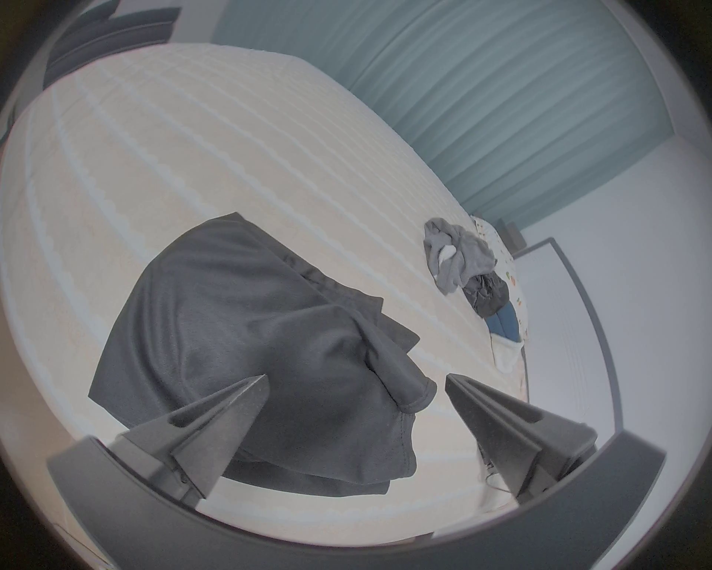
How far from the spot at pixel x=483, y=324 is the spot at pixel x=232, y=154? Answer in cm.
72.7 cm.
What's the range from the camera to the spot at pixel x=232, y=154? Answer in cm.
20.9 cm.
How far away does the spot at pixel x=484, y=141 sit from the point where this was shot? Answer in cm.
97.2 cm.
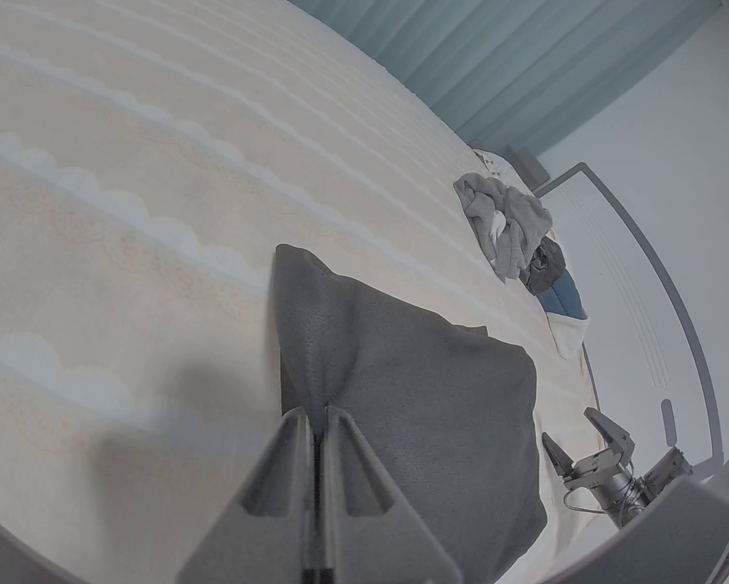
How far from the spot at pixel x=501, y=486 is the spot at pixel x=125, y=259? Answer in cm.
30.8 cm.
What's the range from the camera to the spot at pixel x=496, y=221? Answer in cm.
43.9 cm.
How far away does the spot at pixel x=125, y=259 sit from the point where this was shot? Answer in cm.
8.2 cm.
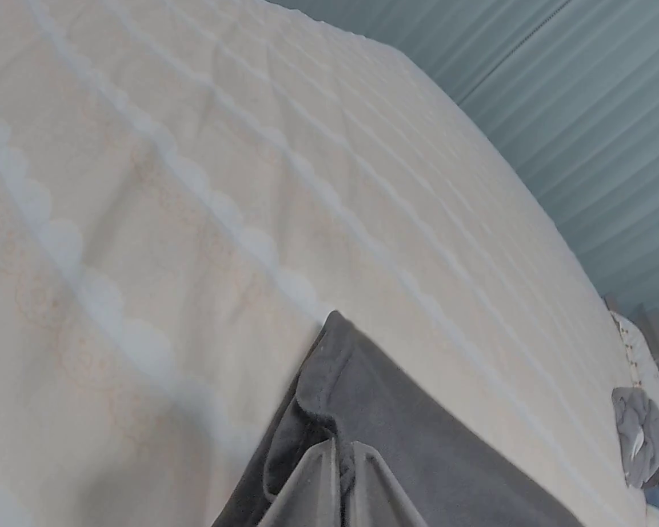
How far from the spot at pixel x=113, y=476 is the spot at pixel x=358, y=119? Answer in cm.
36.3 cm.
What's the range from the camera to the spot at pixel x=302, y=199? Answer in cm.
19.3 cm.
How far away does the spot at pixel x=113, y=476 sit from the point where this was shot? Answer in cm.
6.9 cm.
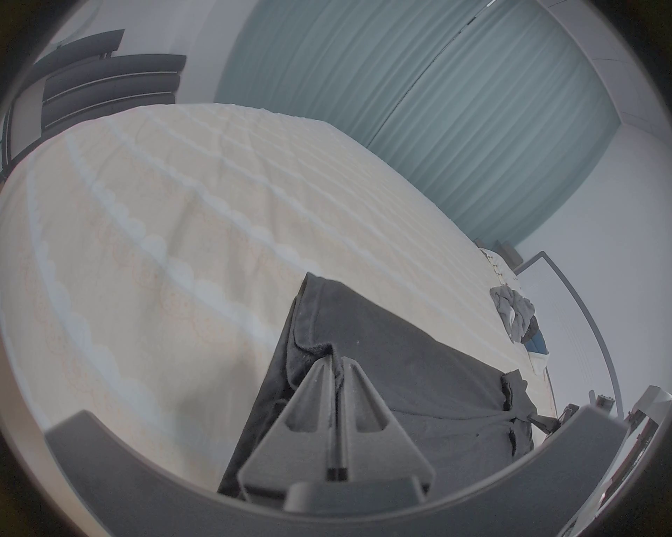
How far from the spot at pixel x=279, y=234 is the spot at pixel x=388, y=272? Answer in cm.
15.0 cm.
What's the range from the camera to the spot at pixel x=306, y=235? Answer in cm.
19.9 cm.
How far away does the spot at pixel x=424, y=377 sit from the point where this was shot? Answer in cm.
15.6 cm.
